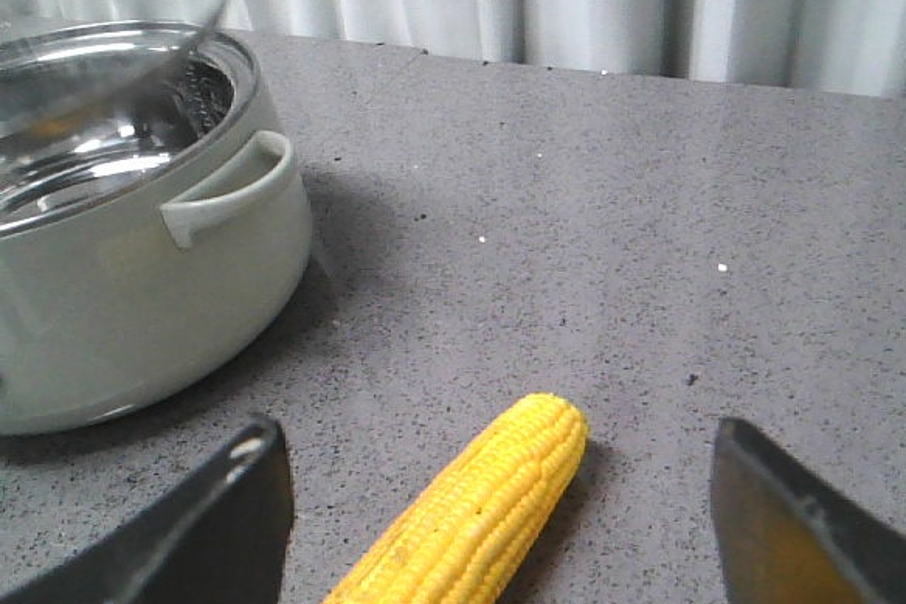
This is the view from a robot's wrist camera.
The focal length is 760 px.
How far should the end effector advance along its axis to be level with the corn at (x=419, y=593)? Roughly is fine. ~11 centimeters
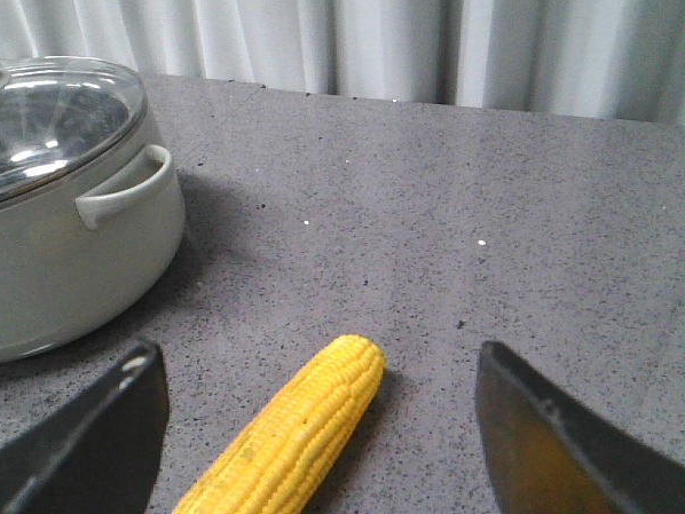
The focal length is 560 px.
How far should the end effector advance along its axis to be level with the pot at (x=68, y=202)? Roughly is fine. ~23 centimeters
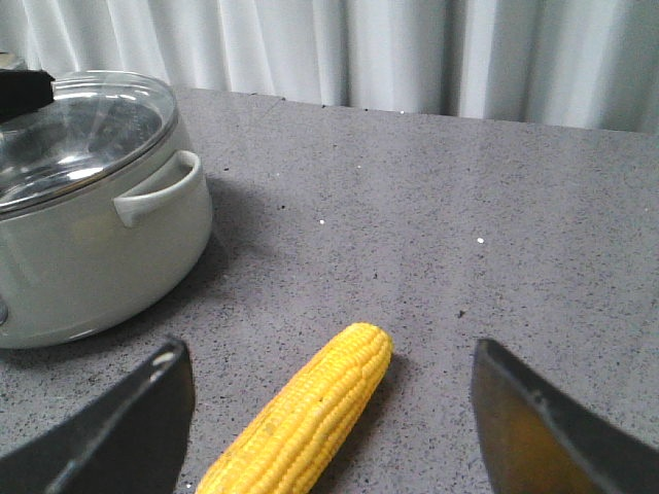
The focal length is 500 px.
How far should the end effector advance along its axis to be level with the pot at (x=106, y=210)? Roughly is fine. ~23 centimeters
